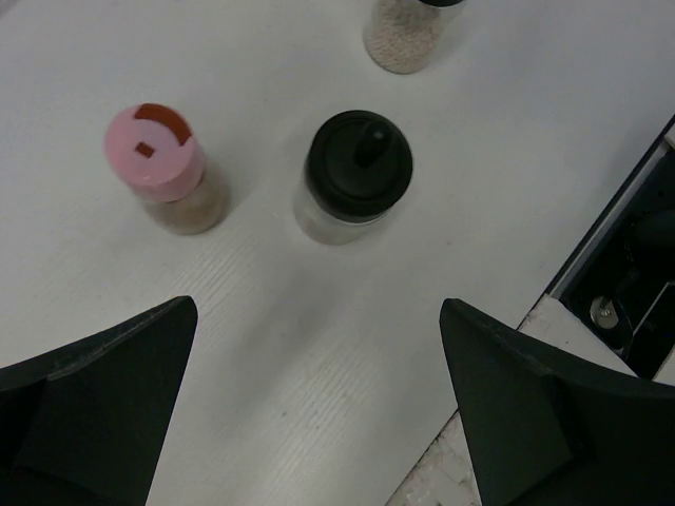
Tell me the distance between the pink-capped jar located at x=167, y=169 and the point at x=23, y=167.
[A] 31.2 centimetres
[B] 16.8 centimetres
[B]
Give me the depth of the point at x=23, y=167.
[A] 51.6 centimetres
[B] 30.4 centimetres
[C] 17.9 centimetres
[B]
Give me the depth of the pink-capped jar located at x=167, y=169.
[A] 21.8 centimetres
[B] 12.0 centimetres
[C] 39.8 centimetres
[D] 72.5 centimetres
[A]
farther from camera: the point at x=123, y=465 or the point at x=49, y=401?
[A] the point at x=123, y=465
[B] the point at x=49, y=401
[A]
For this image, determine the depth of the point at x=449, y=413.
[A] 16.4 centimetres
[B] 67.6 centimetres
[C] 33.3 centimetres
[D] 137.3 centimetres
[C]
